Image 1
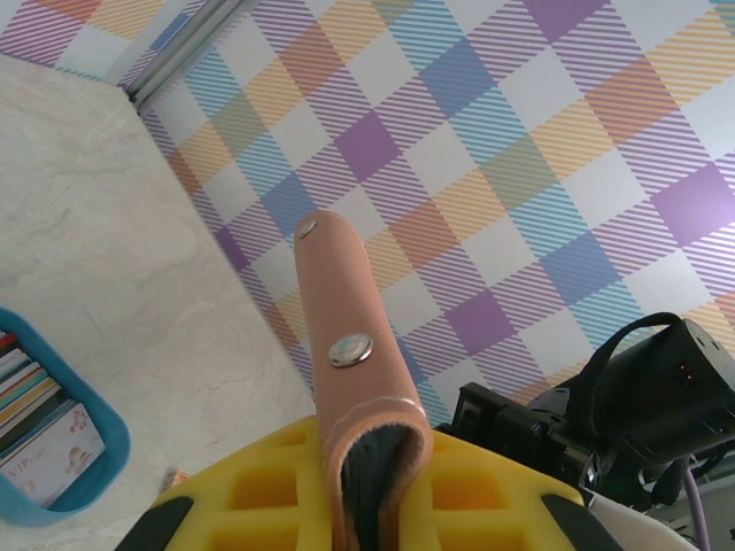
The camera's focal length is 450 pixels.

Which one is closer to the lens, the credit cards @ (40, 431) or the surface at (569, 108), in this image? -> the credit cards @ (40, 431)
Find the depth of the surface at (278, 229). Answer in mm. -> about 835 mm
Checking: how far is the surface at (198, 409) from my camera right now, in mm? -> about 558 mm
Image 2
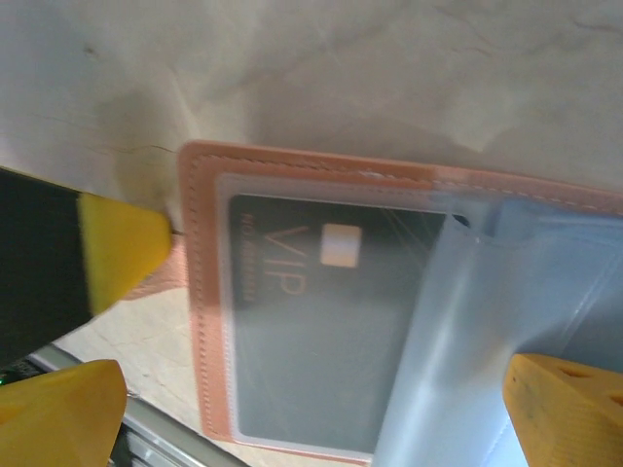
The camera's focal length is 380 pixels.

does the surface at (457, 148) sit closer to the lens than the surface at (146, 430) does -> yes
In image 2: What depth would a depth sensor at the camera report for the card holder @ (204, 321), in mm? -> about 109 mm
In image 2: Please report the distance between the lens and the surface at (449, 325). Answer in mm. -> about 92 mm
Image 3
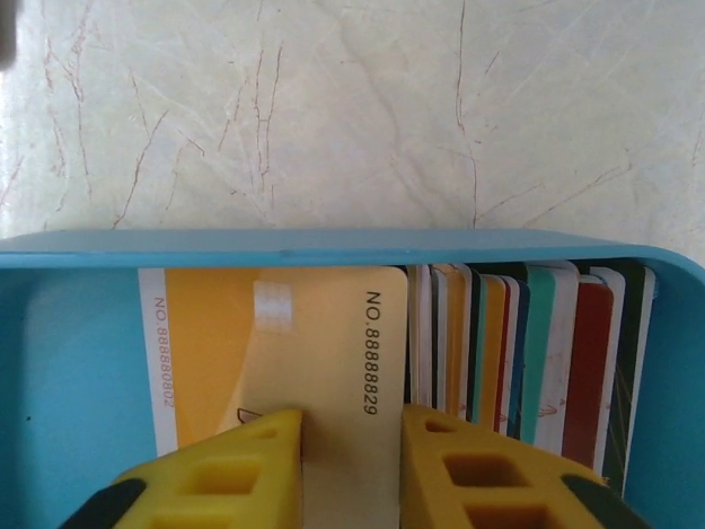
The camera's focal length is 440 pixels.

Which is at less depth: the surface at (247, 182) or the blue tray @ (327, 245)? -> the blue tray @ (327, 245)
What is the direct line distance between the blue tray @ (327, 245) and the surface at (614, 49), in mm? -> about 109 mm
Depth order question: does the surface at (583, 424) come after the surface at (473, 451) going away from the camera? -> yes
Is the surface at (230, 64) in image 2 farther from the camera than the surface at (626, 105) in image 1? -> no
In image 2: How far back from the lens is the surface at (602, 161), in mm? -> about 74 mm
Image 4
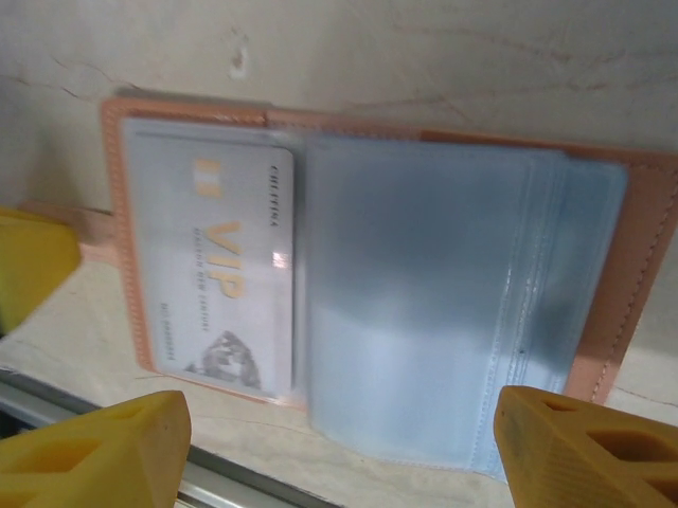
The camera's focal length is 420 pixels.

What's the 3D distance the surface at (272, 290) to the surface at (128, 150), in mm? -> about 64 mm
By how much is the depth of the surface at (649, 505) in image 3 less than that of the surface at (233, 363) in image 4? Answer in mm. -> 31 mm
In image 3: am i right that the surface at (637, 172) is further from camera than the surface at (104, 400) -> yes
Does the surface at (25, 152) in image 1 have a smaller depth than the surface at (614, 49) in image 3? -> no
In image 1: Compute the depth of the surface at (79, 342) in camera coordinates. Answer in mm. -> about 475 mm
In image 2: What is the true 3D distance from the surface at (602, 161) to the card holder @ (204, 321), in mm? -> about 101 mm
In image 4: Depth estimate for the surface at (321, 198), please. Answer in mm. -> about 111 mm
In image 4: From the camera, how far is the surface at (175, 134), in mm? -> about 124 mm
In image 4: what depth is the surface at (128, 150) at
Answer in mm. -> about 132 mm
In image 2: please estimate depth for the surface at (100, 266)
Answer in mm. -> about 106 mm
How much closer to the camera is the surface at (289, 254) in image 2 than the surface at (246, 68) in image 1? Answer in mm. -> 706 mm
